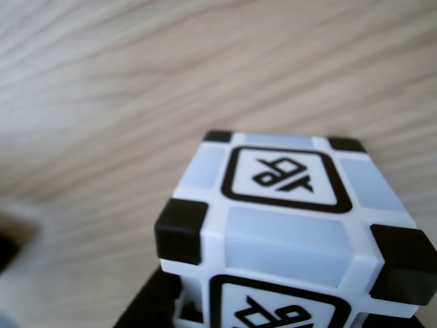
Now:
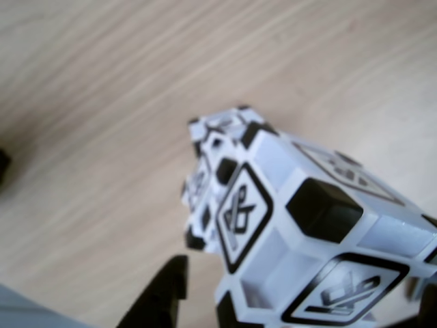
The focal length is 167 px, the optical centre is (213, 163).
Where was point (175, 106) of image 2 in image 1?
[96, 25]
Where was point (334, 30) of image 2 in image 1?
out of view
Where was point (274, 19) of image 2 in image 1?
out of view
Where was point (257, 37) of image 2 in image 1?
out of view
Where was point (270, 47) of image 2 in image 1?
out of view
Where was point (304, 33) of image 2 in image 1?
out of view
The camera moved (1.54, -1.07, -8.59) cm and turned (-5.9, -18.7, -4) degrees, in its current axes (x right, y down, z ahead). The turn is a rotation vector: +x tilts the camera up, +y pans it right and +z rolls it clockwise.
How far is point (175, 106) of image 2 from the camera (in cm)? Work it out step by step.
In image 1: (96, 25)
Lens distortion: small
Corrected for the turn = (96, 25) rotated by (5.9, 18.7, 4) degrees = (167, 12)
Shift in y = 12 − 106 = -94 px
Pixels from centre = 12 − 163 = -151 px
Depth = (focal length × move down − pixels from centre × move ahead) / shift = (167 × (-1.07) − (-151) × (-8.59)) / (-94) = (-178.69 − 1297.09) / (-94) = -1475.78 / (-94) = 15.7 cm
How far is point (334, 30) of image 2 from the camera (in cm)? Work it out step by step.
In image 1: out of view, so can't triangulate
Depth ≈ 13.2 cm
